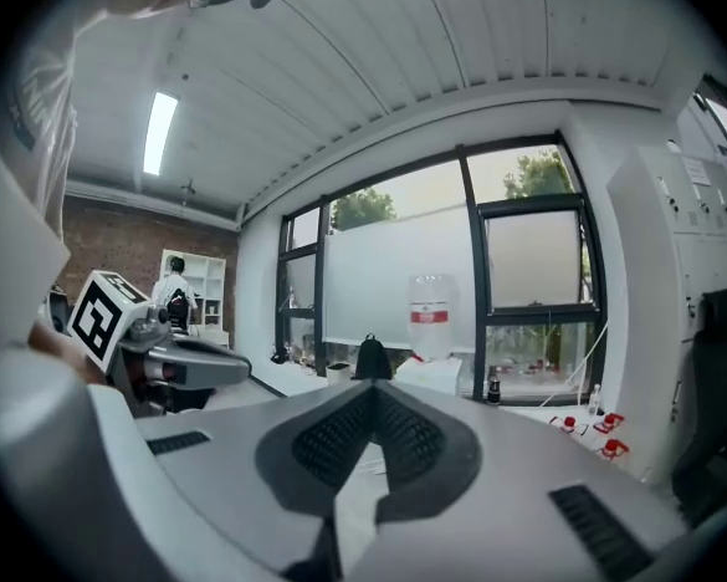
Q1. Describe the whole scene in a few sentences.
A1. A wide, fisheye view shows a bright room with white walls, a brick wall at the back and large dark-framed windows with trees outside. A grey gripper with dark textured fingertips fills the foreground, and another gripper device with a black-and-white marker cube is on the left. A person stands near white shelves in the background, and tall white lockers stand on the right.

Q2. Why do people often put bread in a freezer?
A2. Freezing bread keeps it from going stale or mouldy for much longer.

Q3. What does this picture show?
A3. It shows an indoor room seen past a grey gripper, with big windows, lockers and a person in the background.

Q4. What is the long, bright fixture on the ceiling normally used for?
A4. It is used to light up the room.

Q5. How much further from the camera does pixel (x=286, y=358) appear to be than the dispenser near (x=431, y=372)? Roughly is fine.
A5. Looks like 1.6m.

